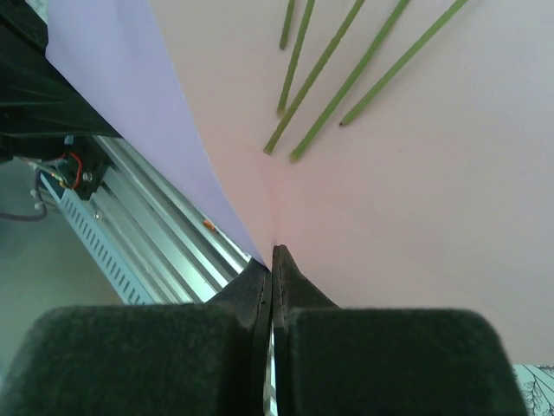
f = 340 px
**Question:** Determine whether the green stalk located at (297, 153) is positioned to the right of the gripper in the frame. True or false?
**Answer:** True.

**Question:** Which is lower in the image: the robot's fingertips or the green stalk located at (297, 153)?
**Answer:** The robot's fingertips.

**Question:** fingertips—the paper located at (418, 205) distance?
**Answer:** 13.8 cm.

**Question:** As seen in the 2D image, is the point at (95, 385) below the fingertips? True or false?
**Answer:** True.

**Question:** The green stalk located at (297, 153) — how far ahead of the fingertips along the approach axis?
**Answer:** 13.9 cm.

